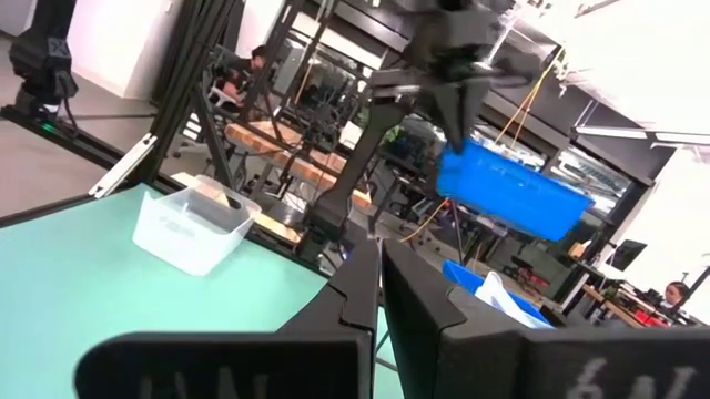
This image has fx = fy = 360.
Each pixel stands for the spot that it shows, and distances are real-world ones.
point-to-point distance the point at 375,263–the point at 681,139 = 4.5 m.
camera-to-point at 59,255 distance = 0.4 m.
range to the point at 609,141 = 3.9 m.
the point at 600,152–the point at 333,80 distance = 3.1 m.
